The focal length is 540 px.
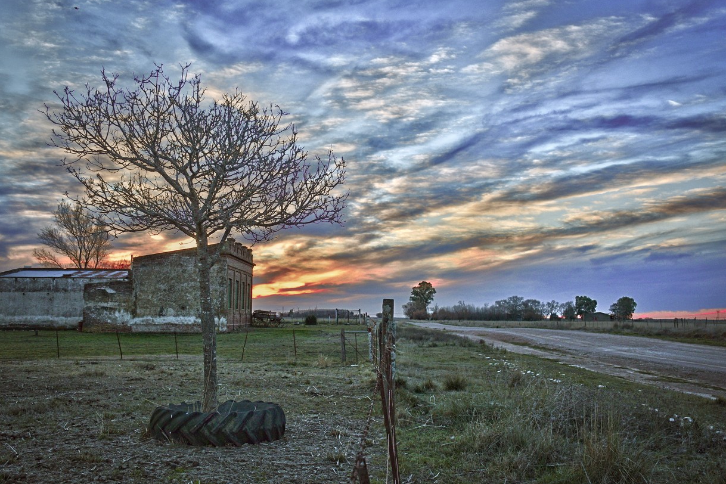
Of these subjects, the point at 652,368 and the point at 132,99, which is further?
the point at 652,368

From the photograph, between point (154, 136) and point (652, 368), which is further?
point (652, 368)

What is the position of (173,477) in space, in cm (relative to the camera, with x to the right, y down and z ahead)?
(-200, 249, 565)

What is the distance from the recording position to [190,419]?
273 inches

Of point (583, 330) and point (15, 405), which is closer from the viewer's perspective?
point (15, 405)

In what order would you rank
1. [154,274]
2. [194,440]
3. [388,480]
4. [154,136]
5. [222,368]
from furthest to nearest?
[154,274]
[222,368]
[154,136]
[194,440]
[388,480]

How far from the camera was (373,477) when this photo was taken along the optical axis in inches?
227

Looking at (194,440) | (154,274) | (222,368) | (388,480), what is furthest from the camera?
(154,274)

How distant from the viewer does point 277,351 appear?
24034 millimetres

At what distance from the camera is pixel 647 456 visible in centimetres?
619

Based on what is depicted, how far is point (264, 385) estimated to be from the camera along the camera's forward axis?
12.5m

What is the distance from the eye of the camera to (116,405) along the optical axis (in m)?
9.68

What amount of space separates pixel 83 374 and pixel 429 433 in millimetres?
10229

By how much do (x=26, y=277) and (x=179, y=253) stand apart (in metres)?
15.4

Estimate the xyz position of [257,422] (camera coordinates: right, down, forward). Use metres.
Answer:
(-1.40, 2.39, 7.08)

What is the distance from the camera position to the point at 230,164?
8586 mm

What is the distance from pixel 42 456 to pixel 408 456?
435 cm

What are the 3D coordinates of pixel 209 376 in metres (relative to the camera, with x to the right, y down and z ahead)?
(-2.27, 1.99, 7.93)

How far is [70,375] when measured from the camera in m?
13.8

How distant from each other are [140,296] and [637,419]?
34.8 metres

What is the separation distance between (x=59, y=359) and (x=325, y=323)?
44668 mm

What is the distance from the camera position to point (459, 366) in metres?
18.0

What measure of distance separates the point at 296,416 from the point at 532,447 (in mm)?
3945
